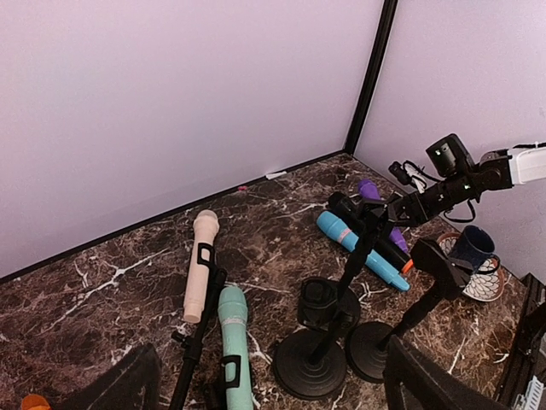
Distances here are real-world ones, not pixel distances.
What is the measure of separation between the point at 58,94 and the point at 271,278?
1.535 ft

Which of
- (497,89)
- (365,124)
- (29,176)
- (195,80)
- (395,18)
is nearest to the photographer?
(29,176)

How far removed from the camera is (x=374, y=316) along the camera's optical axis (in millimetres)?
468

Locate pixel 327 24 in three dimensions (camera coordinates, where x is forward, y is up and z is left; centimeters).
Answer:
(60.1, 43.7, -14.7)

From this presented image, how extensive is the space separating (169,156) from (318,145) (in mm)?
486

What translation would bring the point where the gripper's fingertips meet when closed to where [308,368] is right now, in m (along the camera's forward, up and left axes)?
(0.275, -0.174, -0.057)

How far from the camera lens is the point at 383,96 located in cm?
82.6

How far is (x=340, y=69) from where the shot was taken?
72.9 cm

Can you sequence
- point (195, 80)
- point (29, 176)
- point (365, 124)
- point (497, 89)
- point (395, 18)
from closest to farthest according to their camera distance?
point (29, 176) → point (195, 80) → point (497, 89) → point (395, 18) → point (365, 124)

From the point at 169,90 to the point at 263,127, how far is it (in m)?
0.264

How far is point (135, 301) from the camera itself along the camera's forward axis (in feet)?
1.404

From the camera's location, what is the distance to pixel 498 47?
19.41 inches

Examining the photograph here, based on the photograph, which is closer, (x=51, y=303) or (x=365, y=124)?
(x=51, y=303)

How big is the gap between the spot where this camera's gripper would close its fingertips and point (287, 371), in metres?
0.325

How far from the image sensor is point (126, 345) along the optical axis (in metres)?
0.369

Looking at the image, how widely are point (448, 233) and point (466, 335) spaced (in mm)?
262

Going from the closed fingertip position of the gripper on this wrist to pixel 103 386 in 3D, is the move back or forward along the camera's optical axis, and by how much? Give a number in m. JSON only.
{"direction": "back", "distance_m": 0.032}

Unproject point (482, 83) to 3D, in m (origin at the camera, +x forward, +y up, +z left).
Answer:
(0.568, 0.319, -0.562)

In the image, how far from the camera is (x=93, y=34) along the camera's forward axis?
326 mm

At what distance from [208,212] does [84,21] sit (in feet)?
1.313

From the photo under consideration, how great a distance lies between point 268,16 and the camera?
0.498 m

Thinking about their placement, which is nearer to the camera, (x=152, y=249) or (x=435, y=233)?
(x=152, y=249)

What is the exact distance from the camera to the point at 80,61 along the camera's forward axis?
1.106ft

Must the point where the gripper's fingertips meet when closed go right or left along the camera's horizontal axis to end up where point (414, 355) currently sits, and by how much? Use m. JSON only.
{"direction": "right", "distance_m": 0.043}

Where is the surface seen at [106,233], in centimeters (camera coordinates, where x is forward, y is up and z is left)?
(54.4, -5.6, 33.0)

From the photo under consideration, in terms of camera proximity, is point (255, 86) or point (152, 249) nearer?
point (152, 249)

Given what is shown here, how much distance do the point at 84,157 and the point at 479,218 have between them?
3.182 feet
